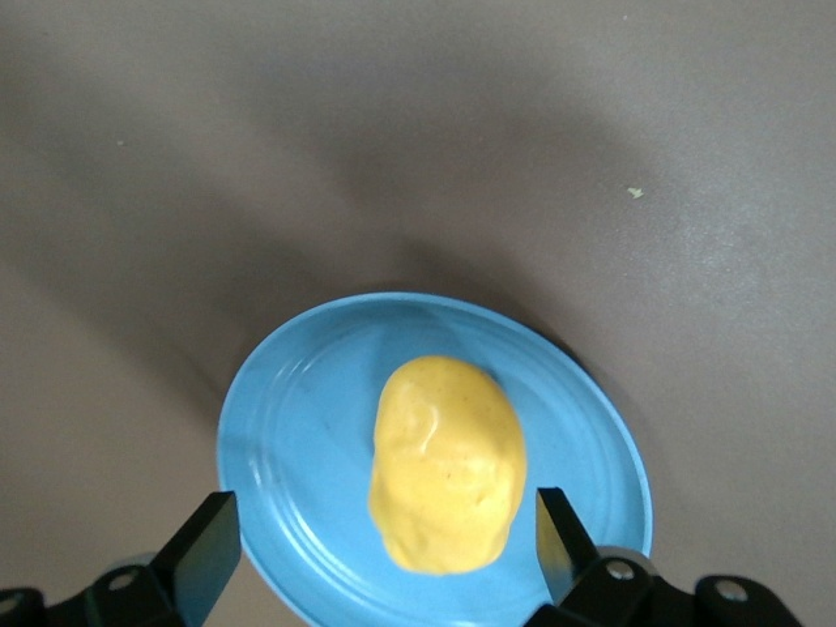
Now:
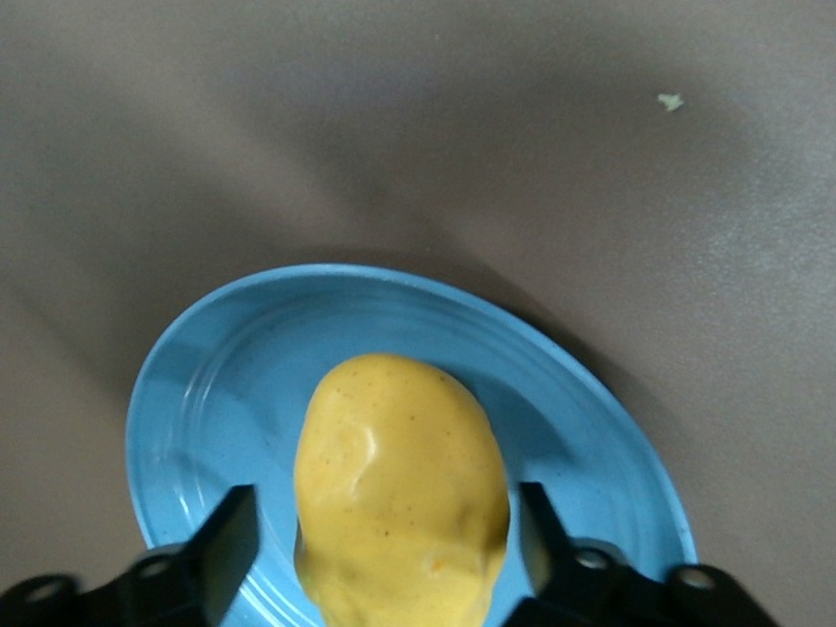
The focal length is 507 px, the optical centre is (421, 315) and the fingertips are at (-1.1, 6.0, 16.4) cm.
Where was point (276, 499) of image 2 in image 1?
[331, 470]
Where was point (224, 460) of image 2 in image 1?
[291, 441]
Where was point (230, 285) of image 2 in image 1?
[310, 311]
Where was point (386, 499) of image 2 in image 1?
[449, 452]
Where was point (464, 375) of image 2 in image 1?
[490, 371]
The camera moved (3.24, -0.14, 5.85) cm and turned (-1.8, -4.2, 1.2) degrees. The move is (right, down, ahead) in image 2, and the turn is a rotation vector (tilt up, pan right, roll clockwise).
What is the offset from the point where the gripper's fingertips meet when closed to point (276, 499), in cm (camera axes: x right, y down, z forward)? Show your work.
Same point in image 1: (331, 470)
Lens distortion: small
With the camera's turn undone = (331, 470) rotated by (1.8, 4.2, -1.2) degrees = (373, 453)
Shift in x = 373 - 276 = 97 px
Pixels from centre = 373 - 421 = -48 px
Depth = (focal length * move right - pixels from centre * move ahead) / shift = (507 * 3.24 - (-48) * 5.85) / 97 = (1642.68 - (-280.8)) / 97 = 1923.48 / 97 = 19.8 cm
Right of the camera = (x - centre x) * depth / focal length = (276 - 421) * 19.8 / 507 = -5.7 cm
Down from the camera = (y - centre y) * depth / focal length = (499 - 315) * 19.8 / 507 = 7.2 cm
Offset = (right, down, depth) - fingertips = (-5.7, 7.2, 19.8) - (-1.1, 6.0, 16.4) = (-4.6, 1.2, 3.4) cm
Between the fingers? no
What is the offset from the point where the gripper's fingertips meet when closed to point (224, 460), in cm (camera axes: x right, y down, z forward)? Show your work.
Same point in image 1: (291, 441)
Lens distortion: small
With the camera's turn undone = (291, 441) rotated by (1.8, 4.2, -1.2) degrees = (333, 425)
Shift in x = 333 - 224 = 109 px
Pixels from centre = 333 - 421 = -88 px
Depth = (focal length * move right - pixels from centre * move ahead) / shift = (507 * 3.24 - (-88) * 5.85) / 109 = (1642.68 - (-514.8)) / 109 = 2157.48 / 109 = 19.8 cm
Right of the camera = (x - centre x) * depth / focal length = (224 - 421) * 19.8 / 507 = -7.7 cm
Down from the camera = (y - centre y) * depth / focal length = (460 - 315) * 19.8 / 507 = 5.7 cm
Offset = (right, down, depth) - fingertips = (-7.7, 5.7, 19.8) - (-1.1, 6.0, 16.4) = (-6.6, -0.3, 3.4) cm
Between the fingers? no
